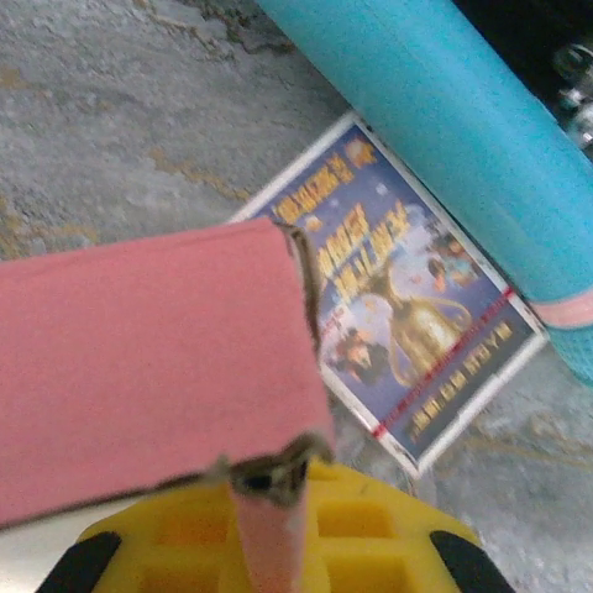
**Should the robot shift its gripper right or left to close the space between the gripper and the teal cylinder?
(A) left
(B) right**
(B)

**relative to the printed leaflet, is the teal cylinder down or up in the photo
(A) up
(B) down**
(A)

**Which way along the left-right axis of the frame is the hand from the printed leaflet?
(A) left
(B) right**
(A)

